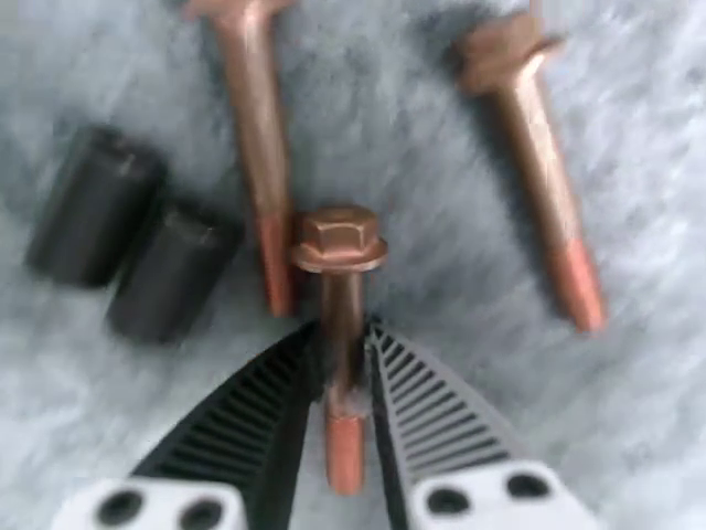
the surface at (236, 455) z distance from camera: 8.6 cm
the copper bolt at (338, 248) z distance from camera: 10.6 cm
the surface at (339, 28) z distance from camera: 10.7 cm
